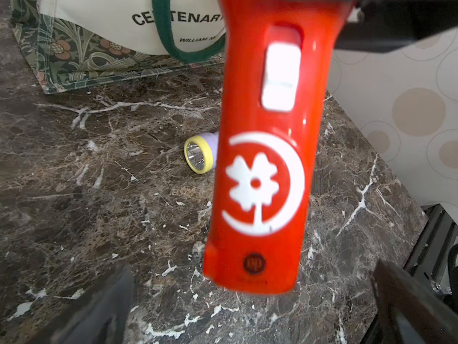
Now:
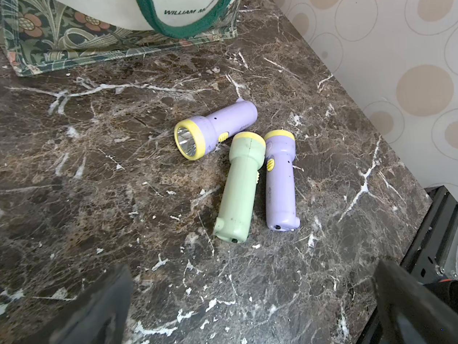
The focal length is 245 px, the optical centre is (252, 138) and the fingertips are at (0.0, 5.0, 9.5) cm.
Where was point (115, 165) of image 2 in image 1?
[130, 176]
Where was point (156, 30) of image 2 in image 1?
[172, 55]
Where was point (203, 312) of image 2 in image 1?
[209, 318]
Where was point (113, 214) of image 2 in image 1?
[128, 222]
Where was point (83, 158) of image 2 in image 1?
[101, 170]
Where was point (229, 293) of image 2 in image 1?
[233, 301]
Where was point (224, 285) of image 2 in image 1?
[228, 292]
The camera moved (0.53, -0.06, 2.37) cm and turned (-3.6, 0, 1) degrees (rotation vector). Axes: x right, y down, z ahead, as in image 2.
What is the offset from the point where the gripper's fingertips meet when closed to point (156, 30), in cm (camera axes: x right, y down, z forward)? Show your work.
Match in image 1: (172, 55)
Lens distortion: small
With the camera's turn undone = (172, 55) rotated by (3.6, 0, -1) degrees = (169, 39)
Disparity in x = 169 - 156 = 13 px
Pixels from centre = 169 - 252 = -83 px
Depth = (focal length × move right - pixels from centre × move ahead) / disparity = (245 × 0.53 - (-83) × 2.37) / 13 = (129.85 - (-196.71)) / 13 = 326.56 / 13 = 25.1 cm
Right of the camera ≈ -9.8 cm
Down from the camera ≈ -10.5 cm
Offset = (right, down, depth) - fingertips = (-9.8, -10.5, 25.1) - (0.0, 5.0, 9.5) = (-9.8, -15.5, 15.6) cm
Between the fingers? no
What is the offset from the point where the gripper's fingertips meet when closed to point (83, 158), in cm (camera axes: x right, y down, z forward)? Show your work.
Match in image 1: (101, 170)
Lens distortion: small
With the camera's turn undone = (101, 170) rotated by (3.6, 0, -1) degrees = (102, 157)
Disparity in x = 102 - 83 = 19 px
Pixels from centre = 102 - 252 = -150 px
Depth = (focal length × move right - pixels from centre × move ahead) / disparity = (245 × 0.53 - (-150) × 2.37) / 19 = (129.85 - (-355.5)) / 19 = 485.35 / 19 = 25.5 cm
Right of the camera = (x - centre x) × depth / focal length = (83 - 252) × 25.5 / 245 = -17.6 cm
Down from the camera = (y - centre y) × depth / focal length = (158 - 138) × 25.5 / 245 = 2.1 cm
Offset = (right, down, depth) - fingertips = (-17.6, 2.1, 25.5) - (0.0, 5.0, 9.5) = (-17.6, -2.9, 16.0) cm
Between the fingers? no
